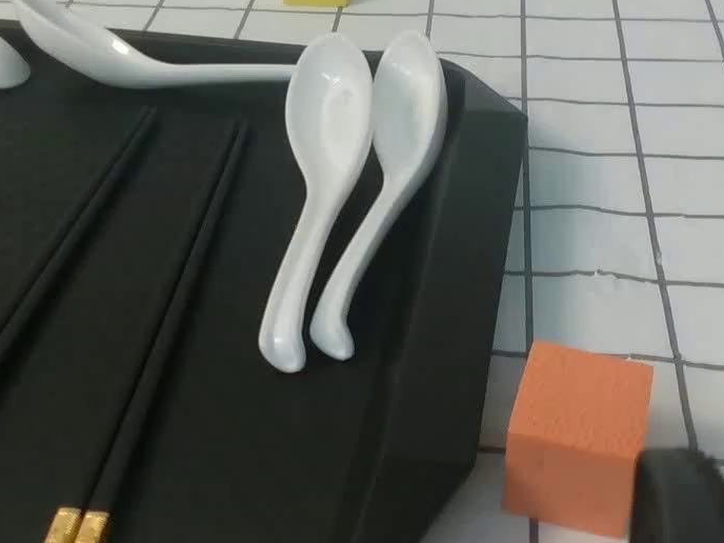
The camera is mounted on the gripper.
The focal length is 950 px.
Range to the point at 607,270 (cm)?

Looks like 34.7 cm.

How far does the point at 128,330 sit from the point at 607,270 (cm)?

About 17.2 cm.

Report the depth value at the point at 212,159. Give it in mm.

Its depth is about 402 mm.

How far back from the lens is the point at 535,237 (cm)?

36.1 cm or so.

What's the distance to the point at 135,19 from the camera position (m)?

The camera is 0.501 m from the point at 135,19.

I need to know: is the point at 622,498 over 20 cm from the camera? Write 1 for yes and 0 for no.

1

